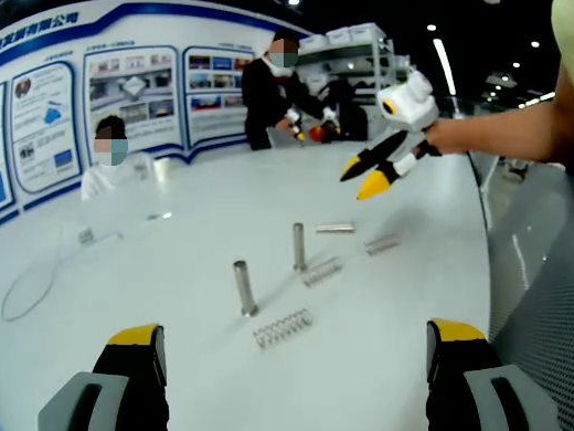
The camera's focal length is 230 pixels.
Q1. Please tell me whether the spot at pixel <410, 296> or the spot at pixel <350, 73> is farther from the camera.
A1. the spot at pixel <350, 73>

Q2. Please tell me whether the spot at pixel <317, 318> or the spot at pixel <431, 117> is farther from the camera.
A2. the spot at pixel <431, 117>

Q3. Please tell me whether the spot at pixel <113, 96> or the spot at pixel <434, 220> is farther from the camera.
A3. the spot at pixel <113, 96>

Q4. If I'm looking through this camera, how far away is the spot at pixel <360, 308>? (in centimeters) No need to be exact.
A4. approx. 21 centimeters

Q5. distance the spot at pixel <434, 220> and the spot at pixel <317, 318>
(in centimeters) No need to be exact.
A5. approx. 31 centimeters

